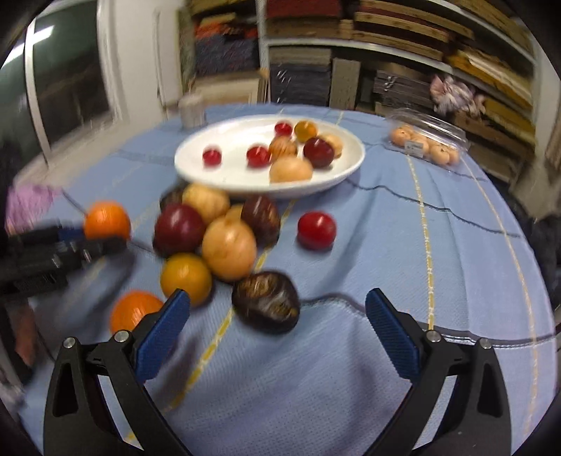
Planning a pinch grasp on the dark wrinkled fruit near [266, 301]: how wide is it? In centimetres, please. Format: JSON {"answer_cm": 4.1}
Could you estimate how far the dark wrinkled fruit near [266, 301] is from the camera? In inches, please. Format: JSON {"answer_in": 5.0}
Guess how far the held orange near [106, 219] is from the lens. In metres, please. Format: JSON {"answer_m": 0.136}
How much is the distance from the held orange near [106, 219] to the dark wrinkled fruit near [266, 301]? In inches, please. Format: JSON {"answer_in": 5.6}
